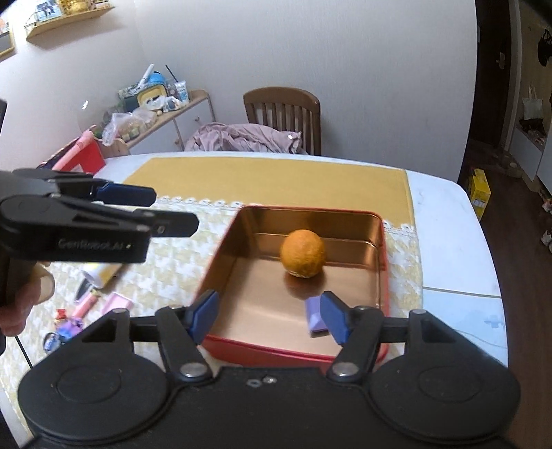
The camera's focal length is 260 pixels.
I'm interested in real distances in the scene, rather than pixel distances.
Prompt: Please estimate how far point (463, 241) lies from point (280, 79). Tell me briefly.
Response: The Euclidean distance from point (463, 241) to point (280, 79) measures 1.035 metres.

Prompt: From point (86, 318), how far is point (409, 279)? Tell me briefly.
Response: The straight-line distance between point (86, 318) and point (409, 279) is 0.460 metres.

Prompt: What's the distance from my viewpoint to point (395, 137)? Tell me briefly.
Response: Measured from the camera, point (395, 137) is 1.018 metres away.

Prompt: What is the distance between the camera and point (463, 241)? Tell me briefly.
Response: The range from the camera to point (463, 241) is 0.309 metres.

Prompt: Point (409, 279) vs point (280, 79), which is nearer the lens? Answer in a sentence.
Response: Between point (409, 279) and point (280, 79), the one closer to the camera is point (409, 279).

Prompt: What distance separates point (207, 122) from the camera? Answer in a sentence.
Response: In this image, the depth of point (207, 122) is roughly 1.191 metres.

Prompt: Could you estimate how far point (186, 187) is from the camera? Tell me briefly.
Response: The photo places point (186, 187) at a depth of 0.516 metres.

